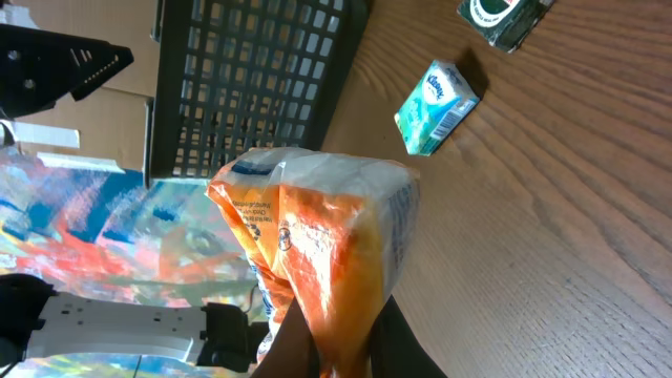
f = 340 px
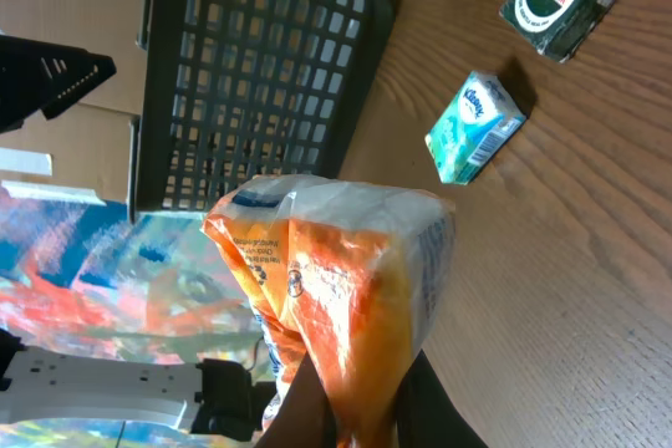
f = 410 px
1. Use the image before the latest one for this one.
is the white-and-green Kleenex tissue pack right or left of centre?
Right
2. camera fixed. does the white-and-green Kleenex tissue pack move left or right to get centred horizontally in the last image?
Left
